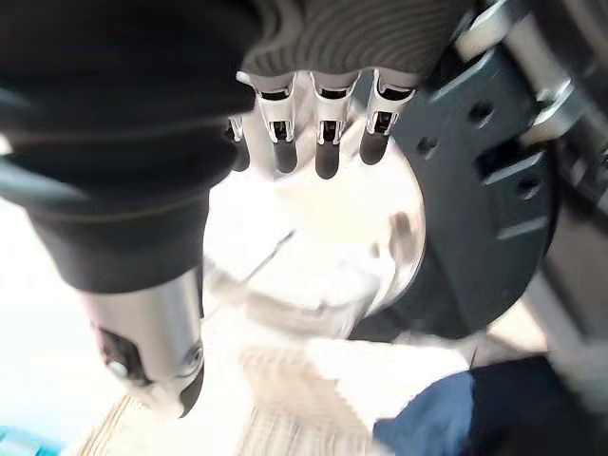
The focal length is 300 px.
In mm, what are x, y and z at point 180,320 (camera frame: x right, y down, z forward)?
(-27, 20, 76)

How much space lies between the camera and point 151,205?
0.174 feet

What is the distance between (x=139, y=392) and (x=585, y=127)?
199 mm

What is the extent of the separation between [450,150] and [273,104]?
0.092 m

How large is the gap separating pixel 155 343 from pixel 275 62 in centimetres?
7.5

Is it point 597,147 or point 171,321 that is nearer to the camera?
point 171,321

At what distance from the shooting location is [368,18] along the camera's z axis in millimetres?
64

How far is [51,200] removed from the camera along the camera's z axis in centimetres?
4.7

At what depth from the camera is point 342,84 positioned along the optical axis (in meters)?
0.112

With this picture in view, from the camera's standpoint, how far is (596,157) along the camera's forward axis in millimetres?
139

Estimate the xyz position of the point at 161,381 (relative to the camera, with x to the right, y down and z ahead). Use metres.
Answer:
(-0.035, 0.037, 0.081)

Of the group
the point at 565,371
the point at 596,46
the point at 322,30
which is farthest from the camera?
the point at 565,371

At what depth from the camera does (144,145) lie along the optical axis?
50mm

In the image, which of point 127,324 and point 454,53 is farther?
point 454,53

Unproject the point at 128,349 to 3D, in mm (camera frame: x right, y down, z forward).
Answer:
(-39, 26, 74)

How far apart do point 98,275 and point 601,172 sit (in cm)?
21.0

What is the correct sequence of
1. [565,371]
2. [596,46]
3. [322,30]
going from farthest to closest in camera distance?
[565,371], [596,46], [322,30]

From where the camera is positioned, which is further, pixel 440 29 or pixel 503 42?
pixel 503 42

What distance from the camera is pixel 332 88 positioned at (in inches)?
4.73

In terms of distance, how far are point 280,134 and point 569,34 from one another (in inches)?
4.80

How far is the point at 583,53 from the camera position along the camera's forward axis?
4.46 inches

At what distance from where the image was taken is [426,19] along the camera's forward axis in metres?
0.067

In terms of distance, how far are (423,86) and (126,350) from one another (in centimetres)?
16.1
